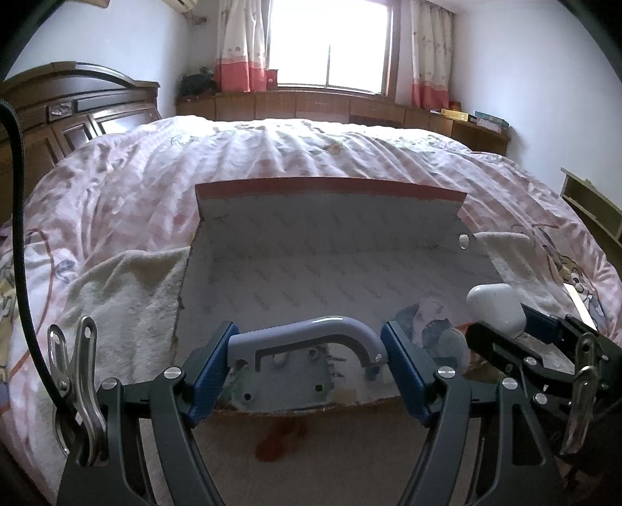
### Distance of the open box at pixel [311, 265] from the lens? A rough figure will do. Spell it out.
Twenty-five centimetres.

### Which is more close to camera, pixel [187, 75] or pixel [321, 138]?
Pixel [321, 138].

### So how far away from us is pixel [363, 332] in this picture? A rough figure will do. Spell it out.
Ten centimetres.

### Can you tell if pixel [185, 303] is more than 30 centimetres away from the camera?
No.

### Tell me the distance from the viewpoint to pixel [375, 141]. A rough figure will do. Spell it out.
Fifty-three centimetres.

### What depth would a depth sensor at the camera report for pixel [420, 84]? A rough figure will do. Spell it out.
Two hundred centimetres.

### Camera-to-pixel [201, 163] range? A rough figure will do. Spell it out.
Forty-two centimetres.

